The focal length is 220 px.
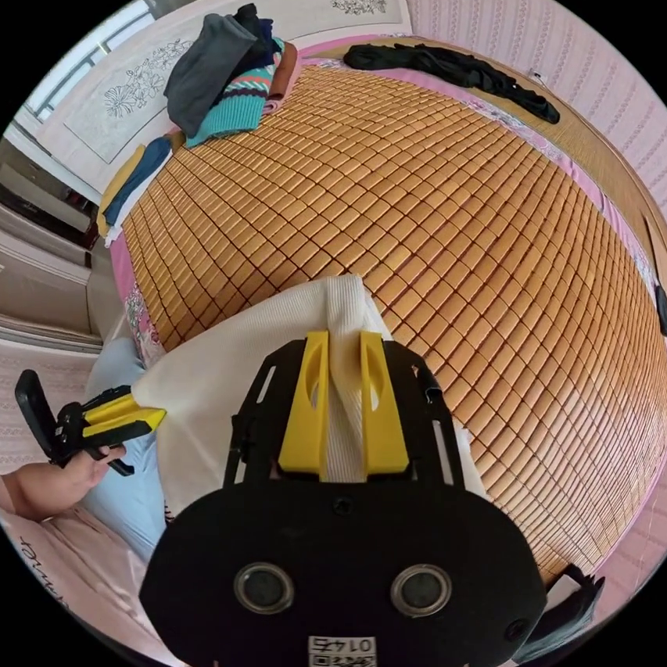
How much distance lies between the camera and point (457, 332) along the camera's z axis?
0.262 meters

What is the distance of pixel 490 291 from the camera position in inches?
10.30

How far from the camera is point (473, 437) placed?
0.233 meters

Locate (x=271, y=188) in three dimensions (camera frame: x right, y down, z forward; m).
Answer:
(-0.117, -0.265, 0.345)

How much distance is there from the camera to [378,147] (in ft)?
1.079

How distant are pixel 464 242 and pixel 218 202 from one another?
17.91 inches

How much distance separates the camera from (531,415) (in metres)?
0.222

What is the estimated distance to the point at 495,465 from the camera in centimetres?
21.9

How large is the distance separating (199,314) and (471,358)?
40.9 cm

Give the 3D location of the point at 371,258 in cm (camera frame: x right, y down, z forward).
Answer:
(5.2, -10.5, 29.3)

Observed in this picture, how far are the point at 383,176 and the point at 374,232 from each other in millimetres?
127

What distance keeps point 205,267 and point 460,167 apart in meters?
0.501

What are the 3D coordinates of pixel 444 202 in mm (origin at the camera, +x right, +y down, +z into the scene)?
(179, -214, 293)

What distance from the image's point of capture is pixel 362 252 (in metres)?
0.296

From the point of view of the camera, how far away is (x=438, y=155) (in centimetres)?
31.0

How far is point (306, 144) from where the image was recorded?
0.356 meters

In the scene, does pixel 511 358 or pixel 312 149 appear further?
pixel 312 149

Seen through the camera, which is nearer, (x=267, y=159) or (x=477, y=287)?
(x=477, y=287)

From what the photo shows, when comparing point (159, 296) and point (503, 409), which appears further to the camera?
point (159, 296)

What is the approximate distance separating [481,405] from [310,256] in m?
0.314

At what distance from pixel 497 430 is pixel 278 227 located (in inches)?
17.43
